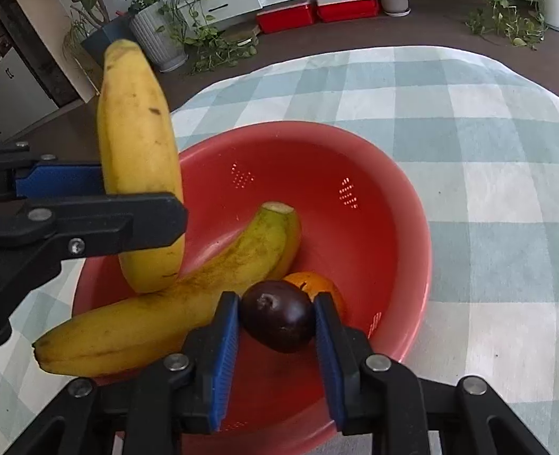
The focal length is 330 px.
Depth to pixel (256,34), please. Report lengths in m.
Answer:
It's about 1.791 meters away.
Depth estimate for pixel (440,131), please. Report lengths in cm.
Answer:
Depth: 22.5 centimeters.
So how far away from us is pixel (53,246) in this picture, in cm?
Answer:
Its depth is about 6.6 centimeters.
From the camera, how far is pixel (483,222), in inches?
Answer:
Depth: 6.7 inches.
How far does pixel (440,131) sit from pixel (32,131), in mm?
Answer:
~4222 millimeters
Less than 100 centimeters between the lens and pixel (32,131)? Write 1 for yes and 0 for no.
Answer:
0
